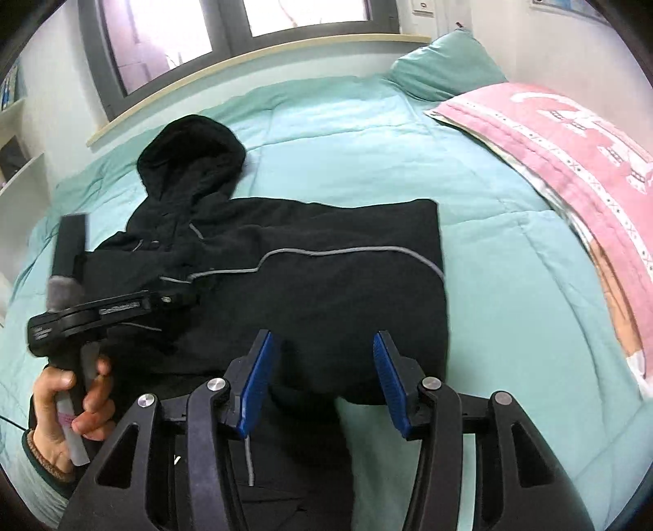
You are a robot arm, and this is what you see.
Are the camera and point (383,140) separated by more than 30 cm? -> yes
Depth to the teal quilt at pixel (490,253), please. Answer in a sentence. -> The teal quilt at pixel (490,253) lies at roughly 24.9 cm from the camera.
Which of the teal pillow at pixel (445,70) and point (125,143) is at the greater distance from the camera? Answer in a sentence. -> When the teal pillow at pixel (445,70) and point (125,143) are compared by camera distance, the farther is point (125,143).
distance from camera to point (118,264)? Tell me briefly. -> The depth of point (118,264) is 31.8 cm.
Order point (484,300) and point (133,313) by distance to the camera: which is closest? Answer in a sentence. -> Between point (133,313) and point (484,300), the nearer to the camera turns out to be point (133,313).
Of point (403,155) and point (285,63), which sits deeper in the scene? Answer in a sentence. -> Ranking point (403,155) and point (285,63) by depth, the farther comes out as point (285,63).
